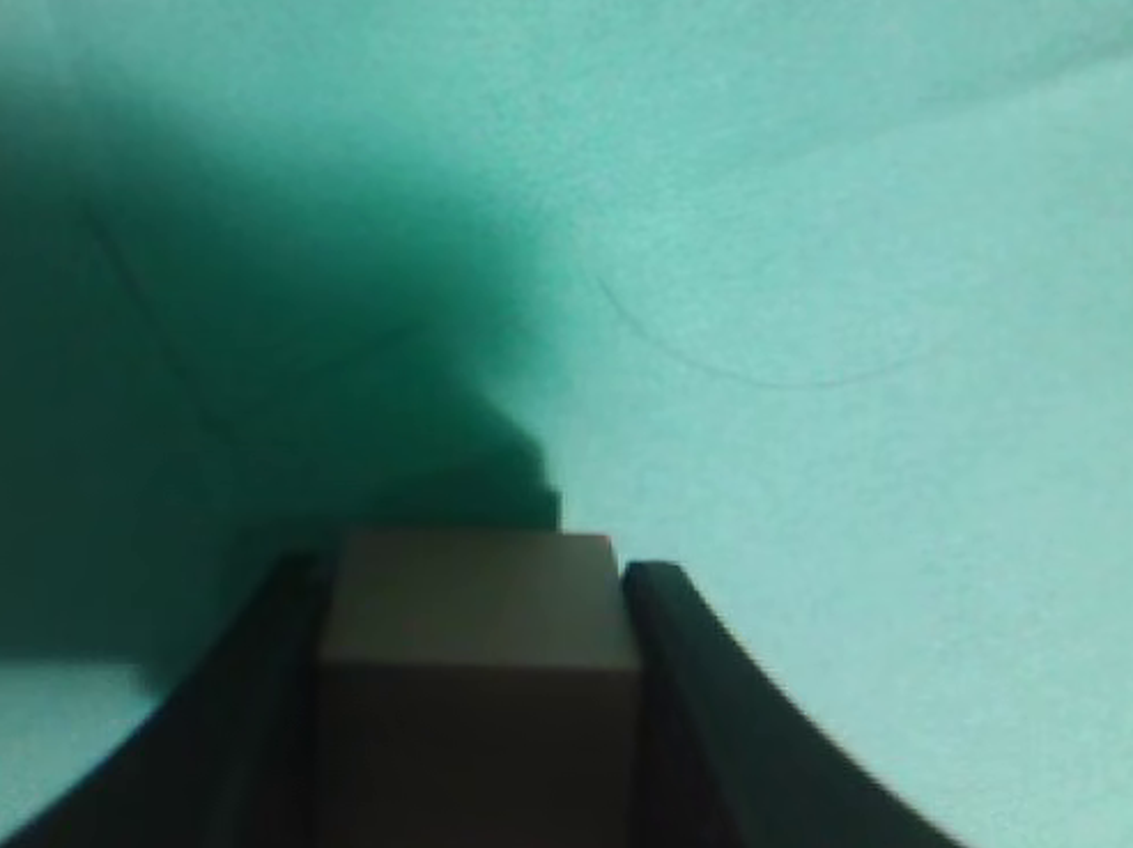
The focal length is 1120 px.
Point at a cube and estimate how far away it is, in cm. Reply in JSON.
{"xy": [479, 651], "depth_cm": 10.1}
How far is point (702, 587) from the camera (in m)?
0.142
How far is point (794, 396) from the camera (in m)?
0.140
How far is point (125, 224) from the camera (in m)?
0.121
